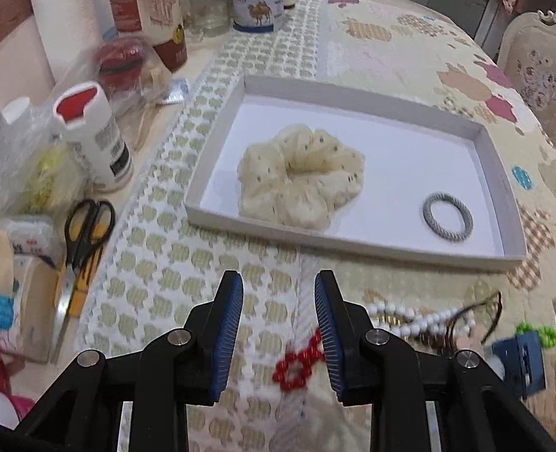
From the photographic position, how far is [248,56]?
43.2 centimetres

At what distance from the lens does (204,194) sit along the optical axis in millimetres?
290

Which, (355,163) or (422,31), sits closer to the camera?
(355,163)

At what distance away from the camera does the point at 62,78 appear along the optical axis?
23.7 cm

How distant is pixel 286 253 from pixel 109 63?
30.7cm

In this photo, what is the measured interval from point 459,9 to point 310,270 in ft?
9.679

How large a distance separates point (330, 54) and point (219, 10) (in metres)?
0.226

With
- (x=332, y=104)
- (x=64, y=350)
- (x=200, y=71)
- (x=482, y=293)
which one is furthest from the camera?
(x=200, y=71)

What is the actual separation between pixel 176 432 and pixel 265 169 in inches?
9.06

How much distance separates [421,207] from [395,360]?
260mm

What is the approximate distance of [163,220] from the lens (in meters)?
0.273

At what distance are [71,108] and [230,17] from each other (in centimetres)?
41.3

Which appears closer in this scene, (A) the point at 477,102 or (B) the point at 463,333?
(B) the point at 463,333

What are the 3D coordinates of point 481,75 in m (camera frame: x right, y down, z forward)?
(0.431, -0.307, 0.480)

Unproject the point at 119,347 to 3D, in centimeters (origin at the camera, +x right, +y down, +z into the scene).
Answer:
(-12.8, 10.1, 21.1)

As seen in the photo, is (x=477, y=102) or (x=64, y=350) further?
(x=477, y=102)

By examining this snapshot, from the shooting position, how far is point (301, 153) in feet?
0.914

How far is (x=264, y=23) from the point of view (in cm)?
46.7

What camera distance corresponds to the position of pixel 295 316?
0.778 feet

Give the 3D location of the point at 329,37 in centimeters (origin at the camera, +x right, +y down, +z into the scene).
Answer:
(9.6, -34.8, 48.6)

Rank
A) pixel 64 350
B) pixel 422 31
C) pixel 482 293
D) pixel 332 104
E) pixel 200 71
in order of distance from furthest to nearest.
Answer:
pixel 422 31 → pixel 200 71 → pixel 332 104 → pixel 482 293 → pixel 64 350

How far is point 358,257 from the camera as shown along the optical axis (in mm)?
266

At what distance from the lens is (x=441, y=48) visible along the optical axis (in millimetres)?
524
